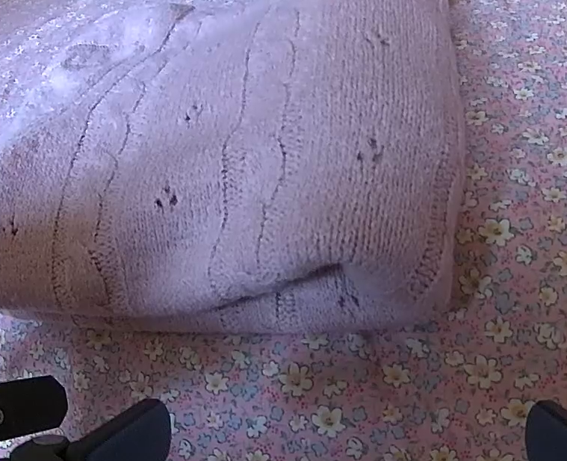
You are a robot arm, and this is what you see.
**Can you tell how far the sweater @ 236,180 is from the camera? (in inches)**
7.6in

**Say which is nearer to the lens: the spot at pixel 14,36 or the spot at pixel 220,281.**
the spot at pixel 220,281

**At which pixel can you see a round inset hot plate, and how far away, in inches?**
can't see any round inset hot plate

